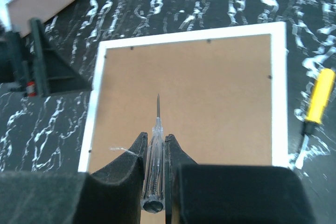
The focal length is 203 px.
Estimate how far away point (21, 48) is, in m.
0.27
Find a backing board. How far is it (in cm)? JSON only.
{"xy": [194, 88], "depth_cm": 33.8}
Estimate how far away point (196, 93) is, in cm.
33.5
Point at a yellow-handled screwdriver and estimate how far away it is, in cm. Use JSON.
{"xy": [316, 100], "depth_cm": 28.1}
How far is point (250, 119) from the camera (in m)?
0.30
